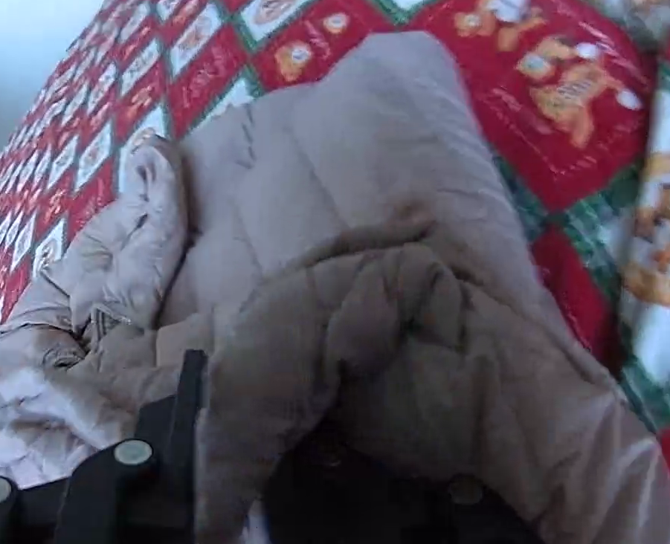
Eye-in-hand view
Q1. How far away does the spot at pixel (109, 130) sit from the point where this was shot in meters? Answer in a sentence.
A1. The estimated depth of the spot at pixel (109, 130) from the camera is 0.469 m.

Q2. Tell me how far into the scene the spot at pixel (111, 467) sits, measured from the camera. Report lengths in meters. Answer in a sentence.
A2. From the lens, the spot at pixel (111, 467) is about 0.066 m away.

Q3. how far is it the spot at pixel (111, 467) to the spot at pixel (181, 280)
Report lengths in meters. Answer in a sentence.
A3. The spot at pixel (111, 467) and the spot at pixel (181, 280) sit about 0.153 m from each other.

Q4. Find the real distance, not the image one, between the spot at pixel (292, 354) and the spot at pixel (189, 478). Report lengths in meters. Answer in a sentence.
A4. The estimated distance from the spot at pixel (189, 478) to the spot at pixel (292, 354) is 0.031 m.

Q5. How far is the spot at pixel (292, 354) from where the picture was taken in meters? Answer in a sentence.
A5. In camera coordinates, the spot at pixel (292, 354) has a depth of 0.087 m.

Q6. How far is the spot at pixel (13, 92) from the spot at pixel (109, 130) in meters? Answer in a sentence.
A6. Taking depth into account, the spot at pixel (13, 92) and the spot at pixel (109, 130) are 1.888 m apart.

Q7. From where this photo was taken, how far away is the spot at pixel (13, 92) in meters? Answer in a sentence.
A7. The distance from the camera to the spot at pixel (13, 92) comes out to 1.675 m.

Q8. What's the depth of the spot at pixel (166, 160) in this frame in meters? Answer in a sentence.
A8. The spot at pixel (166, 160) is at a depth of 0.228 m.

